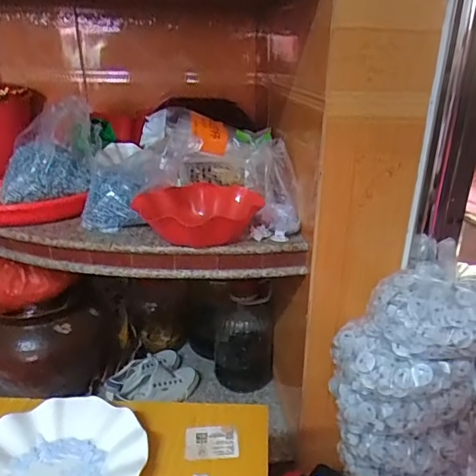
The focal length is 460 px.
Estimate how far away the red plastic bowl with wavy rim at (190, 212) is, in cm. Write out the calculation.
Opposite edges: (130, 205), (263, 205)
True span: about 24.8 cm
Span in pixels = 263 - 130 = 133 px
Distance from the camera = focal length * true span / span in pixels = 460 * 24.8 / 133 = 85.8 cm
